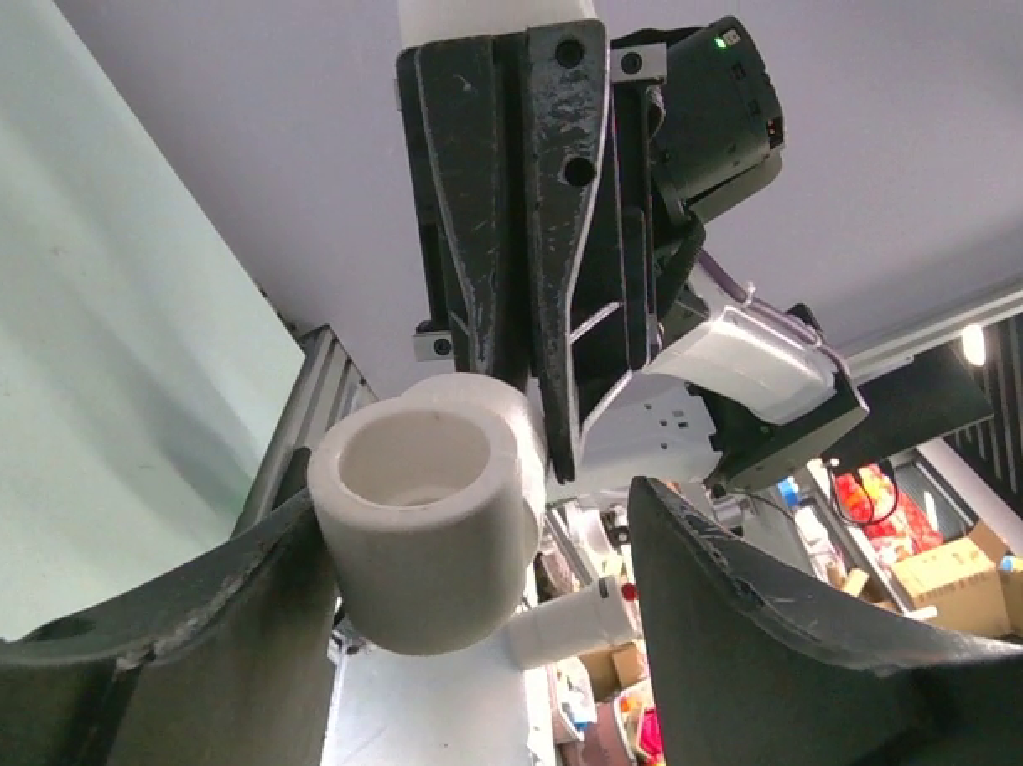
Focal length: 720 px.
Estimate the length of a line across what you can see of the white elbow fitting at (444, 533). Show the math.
Actual size ≈ 4.3 cm
Endpoints: (401, 393), (478, 640)
Size in the image = √((478 - 401)² + (640 - 393)²) = 259 px
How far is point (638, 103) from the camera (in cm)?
21.2
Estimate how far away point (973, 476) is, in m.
4.30
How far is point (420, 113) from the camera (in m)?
0.20
